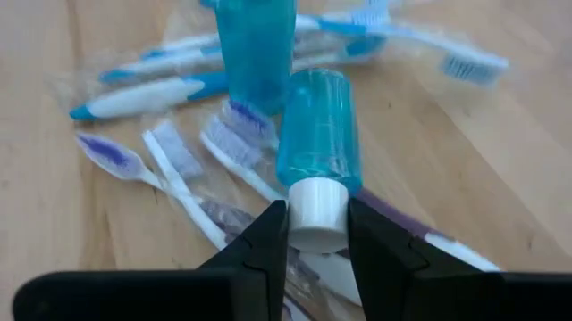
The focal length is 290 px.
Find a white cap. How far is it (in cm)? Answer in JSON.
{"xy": [318, 197], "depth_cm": 9.9}
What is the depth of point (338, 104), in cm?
12.9
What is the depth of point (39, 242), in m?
0.126
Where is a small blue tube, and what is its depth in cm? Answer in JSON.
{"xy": [255, 21], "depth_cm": 11.3}
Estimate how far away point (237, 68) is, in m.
0.132
